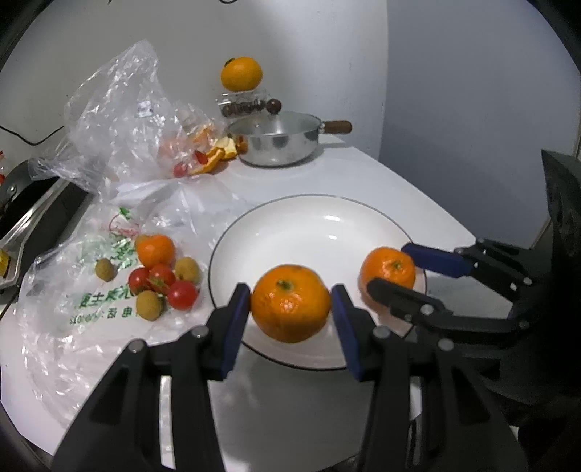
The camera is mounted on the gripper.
The actual distance between point x=344, y=202 and the white table at pixel x=392, y=181 is close to 151 mm.
The actual distance between the small mandarin at pixel x=155, y=250 and the steel saucepan at pixel x=277, y=140 is close to 235 mm.
The actual distance between the white plate at pixel x=290, y=225 and the large orange at pixel x=242, y=72 is close to 385 mm.
The actual distance between point x=320, y=360 and point x=252, y=178 is close to 282 mm.
The actual distance between point x=234, y=210 and point x=230, y=347 is close to 181 mm.
The actual distance between point x=322, y=177 and point x=381, y=286 is close to 236 mm.
Relative to the camera, the steel saucepan at pixel x=277, y=140 sits at a depth of 318 mm.
Looking at the small mandarin at pixel x=155, y=250 and the large orange at pixel x=242, y=72, what sits nearer the lens is the small mandarin.
